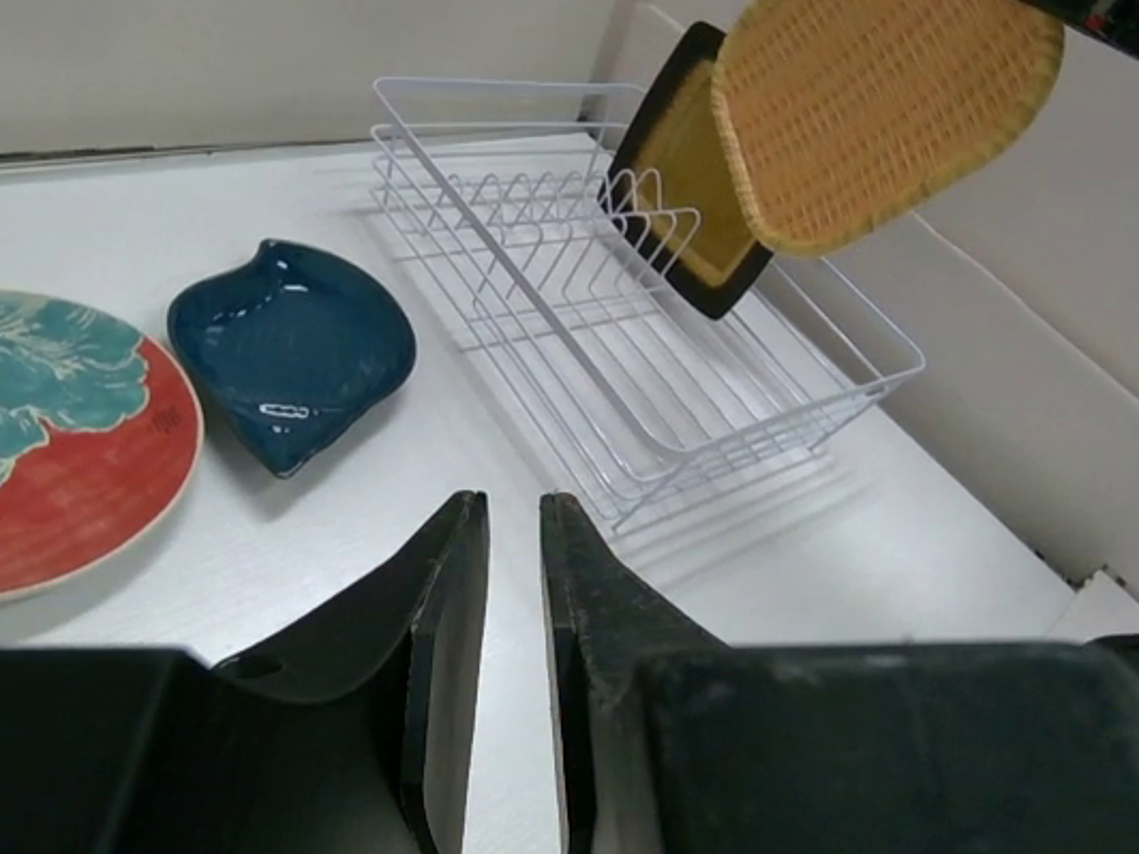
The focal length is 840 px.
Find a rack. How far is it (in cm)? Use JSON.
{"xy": [658, 407], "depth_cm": 68.7}
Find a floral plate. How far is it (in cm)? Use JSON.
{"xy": [26, 433], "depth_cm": 46.1}
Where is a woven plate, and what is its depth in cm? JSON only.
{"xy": [876, 75], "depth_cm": 47.6}
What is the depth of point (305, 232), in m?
0.681
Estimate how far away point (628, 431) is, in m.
0.657
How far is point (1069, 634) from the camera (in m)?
0.668
